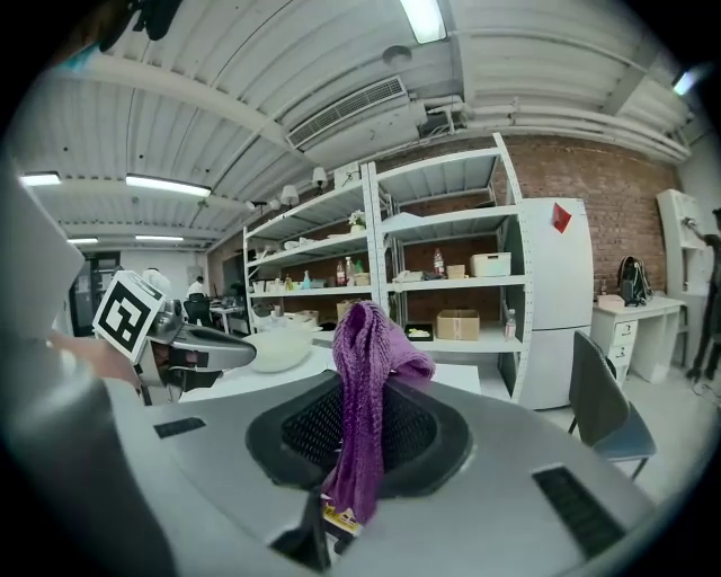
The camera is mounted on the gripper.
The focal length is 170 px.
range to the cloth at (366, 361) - 0.3 feet.
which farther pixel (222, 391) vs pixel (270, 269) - Pixel (270, 269).
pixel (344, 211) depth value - 6.0 feet.
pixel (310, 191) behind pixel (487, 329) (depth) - 4.0 feet.
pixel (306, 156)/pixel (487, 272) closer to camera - Pixel (487, 272).
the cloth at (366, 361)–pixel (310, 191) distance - 9.5 feet.
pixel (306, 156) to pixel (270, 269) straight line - 5.8 feet.
